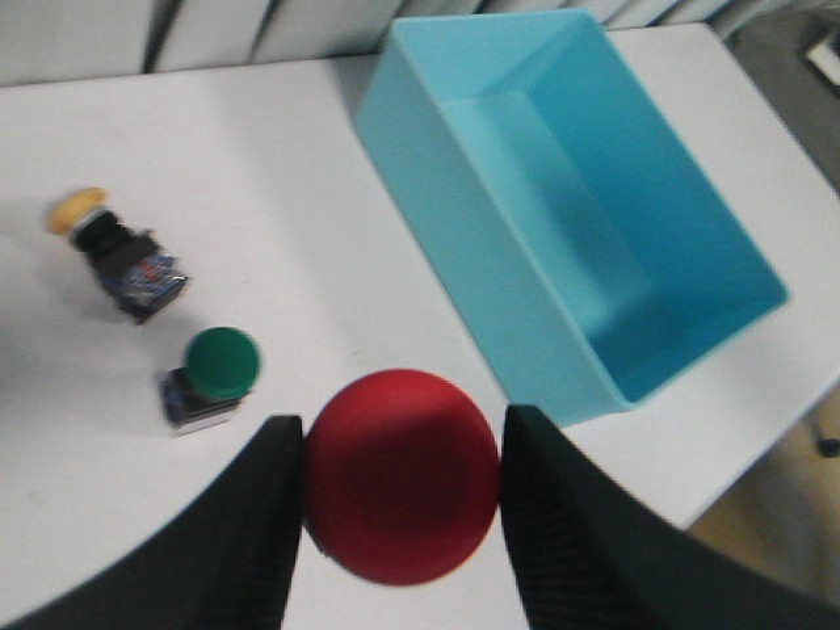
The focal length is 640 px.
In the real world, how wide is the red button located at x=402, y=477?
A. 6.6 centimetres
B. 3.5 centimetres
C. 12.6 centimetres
B. 3.5 centimetres

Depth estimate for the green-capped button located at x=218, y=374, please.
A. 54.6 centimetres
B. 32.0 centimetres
B. 32.0 centimetres

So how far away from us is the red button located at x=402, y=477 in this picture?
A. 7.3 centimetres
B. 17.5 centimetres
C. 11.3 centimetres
C. 11.3 centimetres

